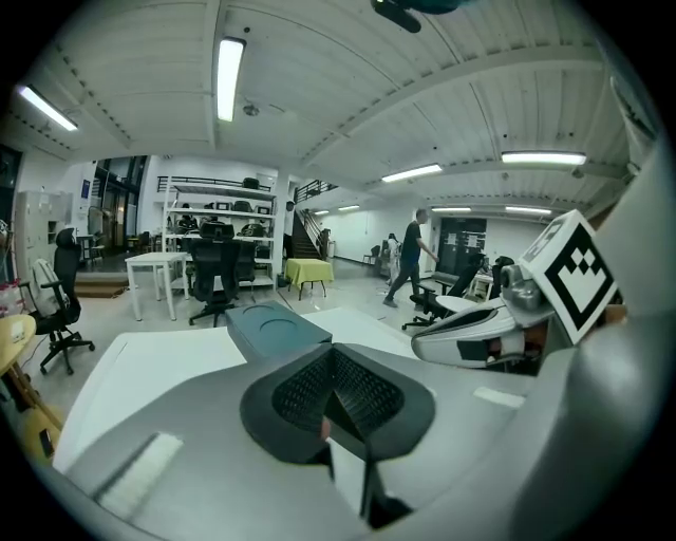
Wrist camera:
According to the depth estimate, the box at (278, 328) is 0.33 metres from the camera.
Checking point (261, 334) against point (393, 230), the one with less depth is point (261, 334).
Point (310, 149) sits 2.81 metres from the camera.
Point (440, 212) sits 5.64 metres from the camera.
